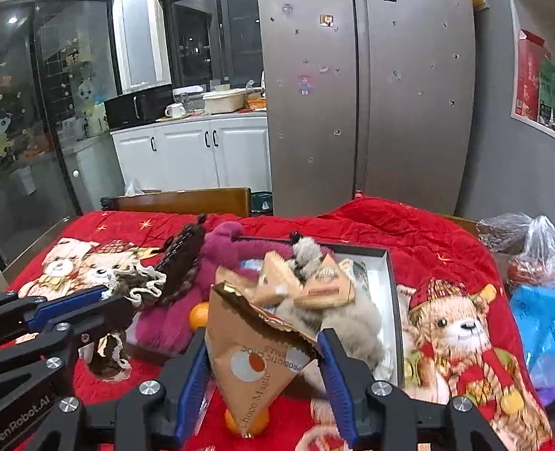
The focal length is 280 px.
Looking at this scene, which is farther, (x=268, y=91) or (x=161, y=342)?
(x=268, y=91)

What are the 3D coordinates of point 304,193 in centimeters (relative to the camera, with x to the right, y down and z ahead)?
(12.4, -15.0, 131.5)

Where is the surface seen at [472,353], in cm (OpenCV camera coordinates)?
(21.9, 13.2, 23.2)

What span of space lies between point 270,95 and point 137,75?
154.9cm

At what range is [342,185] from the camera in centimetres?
124.3

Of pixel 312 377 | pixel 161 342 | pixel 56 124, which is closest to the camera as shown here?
pixel 312 377

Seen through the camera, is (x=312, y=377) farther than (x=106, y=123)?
No

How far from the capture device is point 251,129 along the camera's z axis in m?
1.618

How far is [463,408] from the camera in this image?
58 millimetres

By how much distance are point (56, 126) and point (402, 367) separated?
7.035 feet

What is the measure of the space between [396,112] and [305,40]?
0.459 metres

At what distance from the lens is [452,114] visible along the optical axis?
0.934 meters

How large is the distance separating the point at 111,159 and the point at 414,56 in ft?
7.419

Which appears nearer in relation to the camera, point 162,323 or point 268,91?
point 162,323

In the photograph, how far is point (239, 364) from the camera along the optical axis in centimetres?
9.4

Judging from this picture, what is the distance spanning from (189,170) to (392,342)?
1816mm

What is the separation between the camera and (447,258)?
0.389 metres

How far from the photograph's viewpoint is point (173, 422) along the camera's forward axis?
0.195ft

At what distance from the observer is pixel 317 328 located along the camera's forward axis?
240 millimetres

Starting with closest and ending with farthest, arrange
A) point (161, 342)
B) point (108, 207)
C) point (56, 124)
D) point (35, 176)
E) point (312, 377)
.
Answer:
1. point (312, 377)
2. point (161, 342)
3. point (108, 207)
4. point (56, 124)
5. point (35, 176)

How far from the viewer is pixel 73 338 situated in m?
0.092

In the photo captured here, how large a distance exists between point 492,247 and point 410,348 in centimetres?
38.5

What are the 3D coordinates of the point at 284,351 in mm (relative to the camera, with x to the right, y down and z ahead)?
(3, 47, 98)
